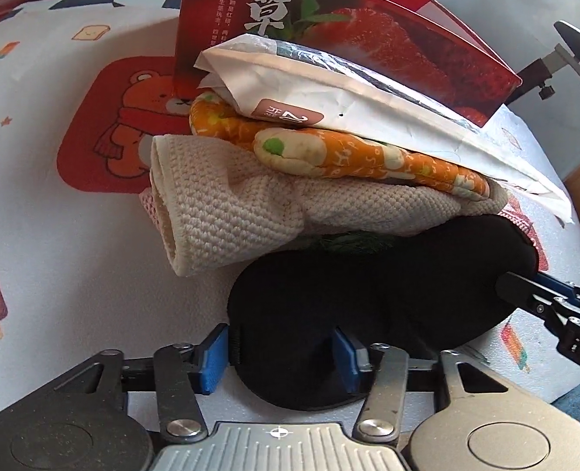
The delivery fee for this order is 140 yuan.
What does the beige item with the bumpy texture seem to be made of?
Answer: It seems to be made of a soft, textured fabric.
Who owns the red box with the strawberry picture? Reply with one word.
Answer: Unknown
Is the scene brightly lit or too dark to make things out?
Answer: Brightly lit
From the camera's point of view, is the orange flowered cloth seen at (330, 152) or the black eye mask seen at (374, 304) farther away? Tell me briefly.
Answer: Looks like the black eye mask.
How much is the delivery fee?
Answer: 140 yuan
